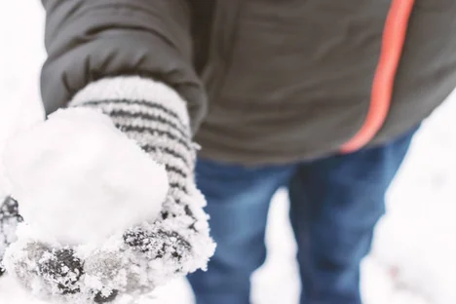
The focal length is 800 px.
<question>How long would a straight line from the snow-covered mitten @ (121, 248) to the snowball @ (83, 177) be, in inches?</question>
<answer>Somewhere around 1.7 inches.</answer>
<question>how far away is the snow-covered mitten @ (121, 248) from the camera in this shot
Report lengths in inches.</question>
<answer>Estimated at 17.0 inches.</answer>
<question>Is the spot at (420, 87) set back farther from the camera than the snowball? Answer yes or no.</question>
<answer>yes</answer>
<question>So how far away from us is the spot at (126, 230) in this picture, in inches?</question>
<answer>I'd estimate 17.1 inches.</answer>
<question>Camera distance of the spot at (147, 99), in inches?</question>
<answer>Approximately 18.5 inches.</answer>
<question>How far away from the viewer does the spot at (169, 259) sit, in inches?</question>
<answer>17.1 inches, roughly.</answer>
<question>Calculate the distance from the spot at (169, 259) to the spot at (420, 87). Report lengths in inches.</question>
<answer>~11.4 inches</answer>
